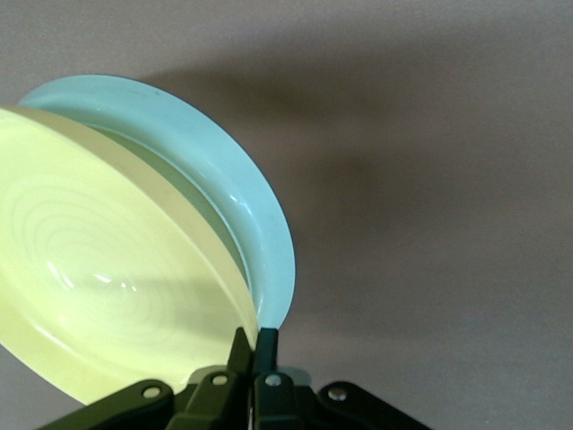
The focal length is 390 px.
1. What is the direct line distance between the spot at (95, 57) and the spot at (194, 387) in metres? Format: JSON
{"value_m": 0.15}
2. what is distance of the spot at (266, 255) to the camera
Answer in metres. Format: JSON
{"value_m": 0.17}
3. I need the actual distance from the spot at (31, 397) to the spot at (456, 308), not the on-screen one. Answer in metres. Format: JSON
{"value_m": 0.35}
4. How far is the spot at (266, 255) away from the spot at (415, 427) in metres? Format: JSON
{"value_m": 0.09}
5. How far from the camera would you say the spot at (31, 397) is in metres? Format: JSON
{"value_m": 0.33}
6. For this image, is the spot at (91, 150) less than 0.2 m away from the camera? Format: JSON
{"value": true}
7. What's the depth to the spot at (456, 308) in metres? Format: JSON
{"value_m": 0.18}
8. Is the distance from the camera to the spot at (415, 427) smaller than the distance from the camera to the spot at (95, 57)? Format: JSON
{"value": true}
